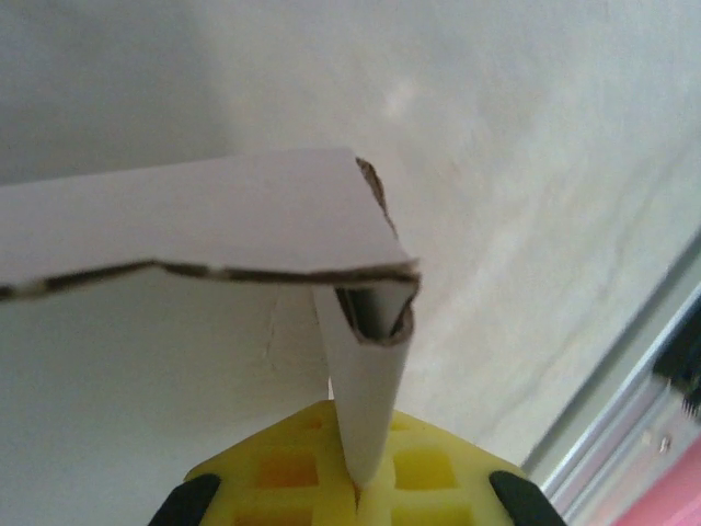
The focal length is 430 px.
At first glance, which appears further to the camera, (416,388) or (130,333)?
(416,388)

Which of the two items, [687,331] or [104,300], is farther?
[687,331]

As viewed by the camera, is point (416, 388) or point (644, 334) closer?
point (416, 388)

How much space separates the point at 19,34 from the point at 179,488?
84 millimetres

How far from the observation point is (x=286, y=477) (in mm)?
72

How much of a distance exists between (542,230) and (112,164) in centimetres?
13.9

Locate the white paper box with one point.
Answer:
(198, 225)

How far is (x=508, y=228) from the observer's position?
0.149m

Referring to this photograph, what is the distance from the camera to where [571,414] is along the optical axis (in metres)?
0.220

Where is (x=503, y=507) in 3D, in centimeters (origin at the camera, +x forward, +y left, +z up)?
(5.5, -2.0, -3.2)

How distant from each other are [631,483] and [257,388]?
0.893 feet

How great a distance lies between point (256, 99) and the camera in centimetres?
9.9

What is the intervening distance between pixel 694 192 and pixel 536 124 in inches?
4.23

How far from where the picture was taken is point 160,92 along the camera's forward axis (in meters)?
0.091

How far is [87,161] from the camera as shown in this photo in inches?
3.55

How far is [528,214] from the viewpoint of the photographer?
5.92 inches

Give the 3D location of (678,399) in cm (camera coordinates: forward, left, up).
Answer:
(24.8, -19.4, -7.8)

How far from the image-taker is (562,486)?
24.5 centimetres
